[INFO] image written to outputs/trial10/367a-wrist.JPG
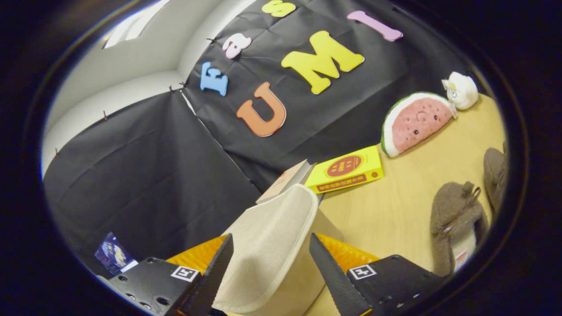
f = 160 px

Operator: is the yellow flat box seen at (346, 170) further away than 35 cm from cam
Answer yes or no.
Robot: Yes.
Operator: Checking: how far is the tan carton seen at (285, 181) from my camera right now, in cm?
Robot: 62.0 cm.
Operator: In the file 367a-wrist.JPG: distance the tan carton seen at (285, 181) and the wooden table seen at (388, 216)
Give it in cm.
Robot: 43.1 cm.
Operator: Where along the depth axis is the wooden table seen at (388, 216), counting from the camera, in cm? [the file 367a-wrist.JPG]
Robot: 24.1 cm.
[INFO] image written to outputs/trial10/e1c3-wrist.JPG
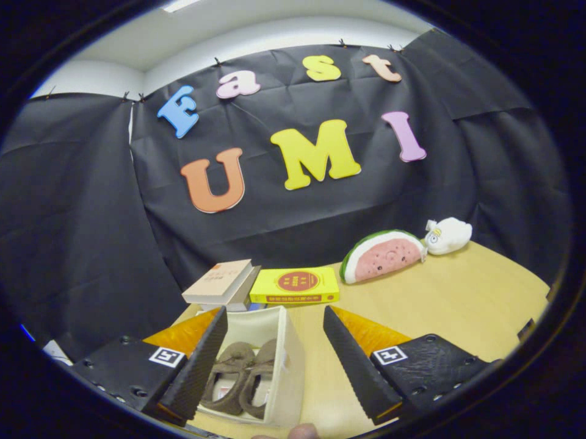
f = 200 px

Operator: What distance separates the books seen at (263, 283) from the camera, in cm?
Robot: 57.6 cm.
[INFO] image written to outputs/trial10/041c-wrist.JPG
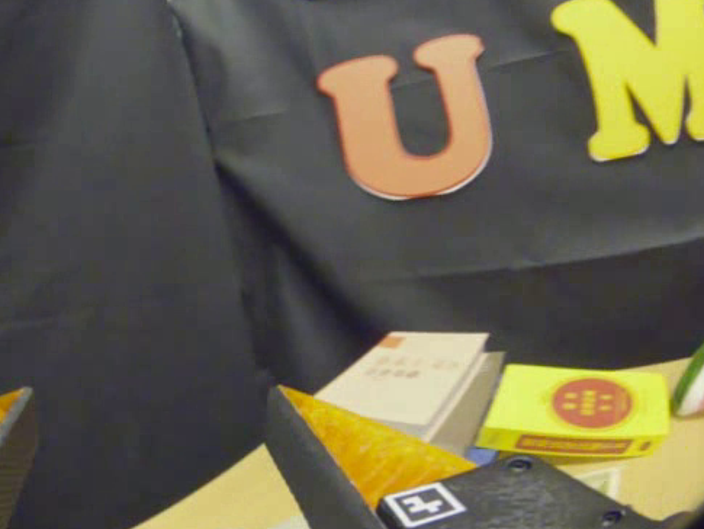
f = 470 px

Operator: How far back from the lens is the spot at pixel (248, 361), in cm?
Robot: 108.5 cm.
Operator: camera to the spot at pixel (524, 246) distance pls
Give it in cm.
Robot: 82.2 cm.
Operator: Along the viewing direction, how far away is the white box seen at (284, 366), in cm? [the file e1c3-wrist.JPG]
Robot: 19.6 cm.
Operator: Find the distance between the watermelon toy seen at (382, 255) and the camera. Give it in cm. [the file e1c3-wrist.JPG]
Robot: 55.8 cm.
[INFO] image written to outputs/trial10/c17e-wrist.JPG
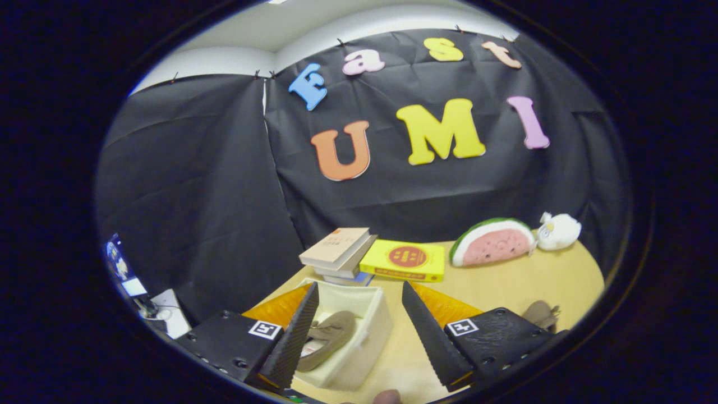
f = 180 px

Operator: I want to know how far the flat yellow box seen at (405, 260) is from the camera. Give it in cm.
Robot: 53.3 cm.
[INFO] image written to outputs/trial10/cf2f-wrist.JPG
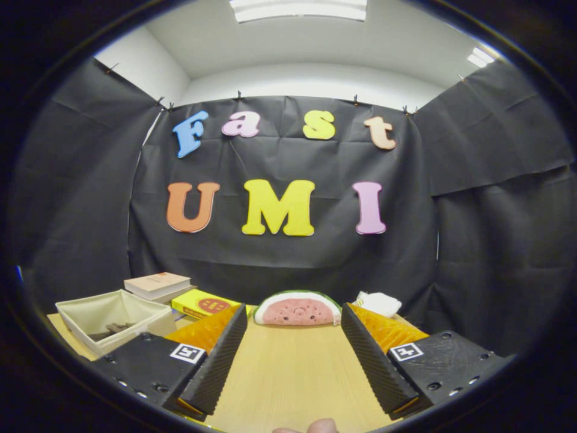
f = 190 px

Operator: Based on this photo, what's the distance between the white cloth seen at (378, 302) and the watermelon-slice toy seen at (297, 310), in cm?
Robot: 27.1 cm.
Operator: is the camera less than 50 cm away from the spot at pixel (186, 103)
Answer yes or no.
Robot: No.
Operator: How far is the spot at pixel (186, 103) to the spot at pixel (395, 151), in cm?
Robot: 157.3 cm.
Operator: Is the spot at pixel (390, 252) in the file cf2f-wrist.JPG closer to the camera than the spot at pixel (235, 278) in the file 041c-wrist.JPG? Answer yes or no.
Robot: Yes.
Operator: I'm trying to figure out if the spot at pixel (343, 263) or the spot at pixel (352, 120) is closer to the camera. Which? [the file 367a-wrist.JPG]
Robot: The spot at pixel (343, 263).
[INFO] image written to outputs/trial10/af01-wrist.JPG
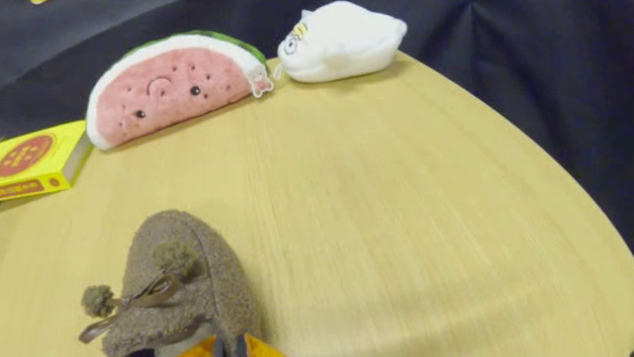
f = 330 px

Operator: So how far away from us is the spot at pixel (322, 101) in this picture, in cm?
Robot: 44.3 cm.
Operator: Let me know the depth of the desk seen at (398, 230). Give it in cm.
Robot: 25.7 cm.
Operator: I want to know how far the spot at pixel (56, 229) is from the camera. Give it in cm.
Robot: 31.3 cm.
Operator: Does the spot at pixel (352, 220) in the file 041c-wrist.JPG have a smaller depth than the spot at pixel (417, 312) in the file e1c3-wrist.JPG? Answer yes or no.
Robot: No.
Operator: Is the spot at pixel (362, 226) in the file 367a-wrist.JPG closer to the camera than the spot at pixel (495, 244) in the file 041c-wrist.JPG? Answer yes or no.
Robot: Yes.
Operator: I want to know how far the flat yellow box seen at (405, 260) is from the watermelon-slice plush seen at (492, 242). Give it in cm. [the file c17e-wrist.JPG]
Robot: 28.8 cm.
